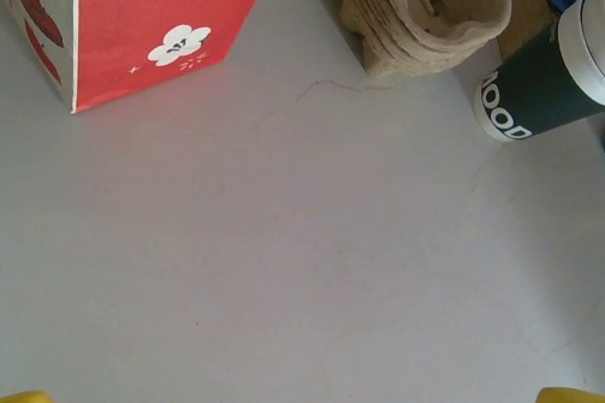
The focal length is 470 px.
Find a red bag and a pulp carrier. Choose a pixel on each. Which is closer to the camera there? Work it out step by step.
Red bag: pixel (141, 23), depth ≈ 21.8 cm
Pulp carrier: pixel (423, 5), depth ≈ 35.2 cm
Comparison: 21.8 < 35.2
Closer: red bag
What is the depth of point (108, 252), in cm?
27.0
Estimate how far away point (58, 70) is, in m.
0.25
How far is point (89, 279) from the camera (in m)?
0.26
